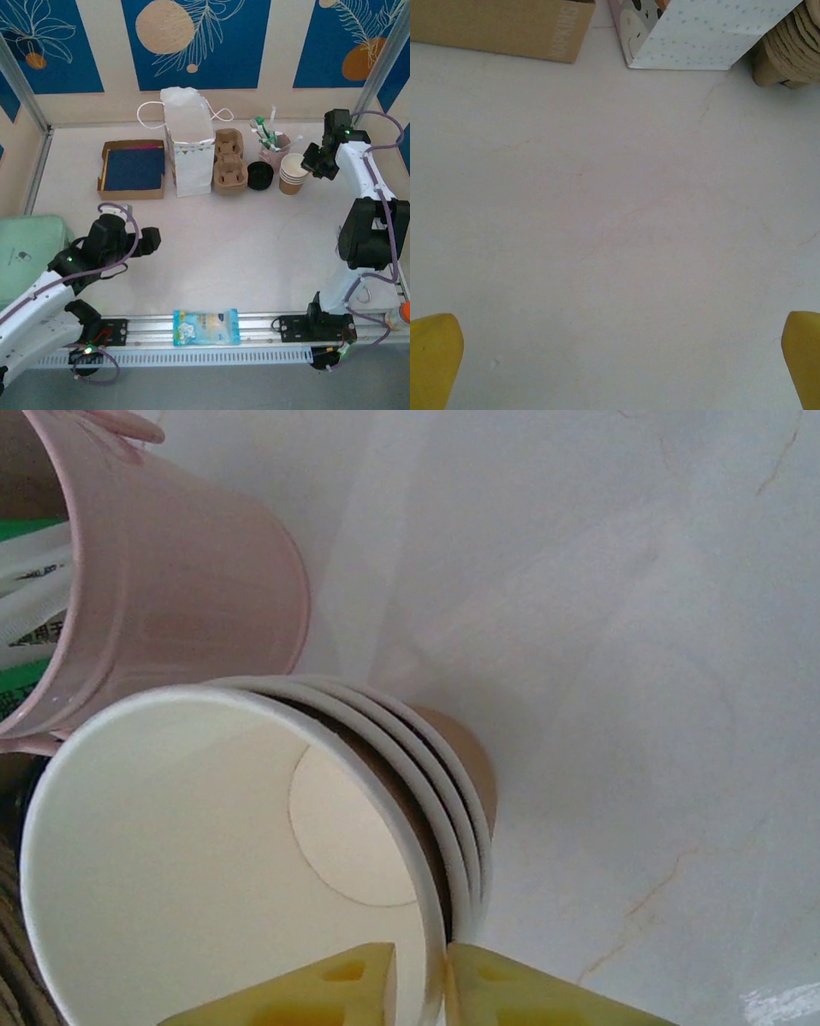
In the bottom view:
The horizontal offset in the image from the tool tip to the takeout cup located at (194, 881) is 5.9 cm to the left.
The end effector reaches the pink cup located at (194, 588) with its fingertips after moving 6.3 cm to the left, 4.3 cm up and 9.7 cm forward.
Projected onto the approach axis, the distance from the fingertips to the takeout cup located at (194, 881) comes to 5.1 cm.
